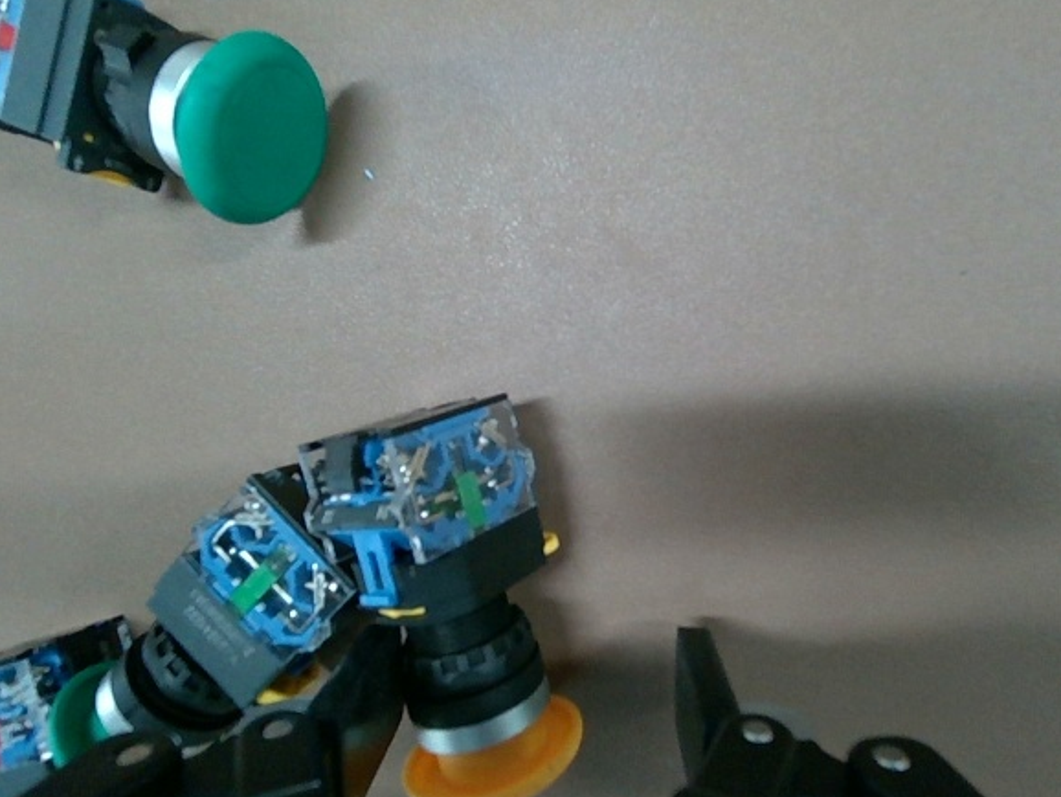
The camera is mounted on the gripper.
[INFO] true width of the green-capped button at (252, 112): 3.2 cm
[INFO] the green-capped button at (252, 112) range from camera: 14.3 cm
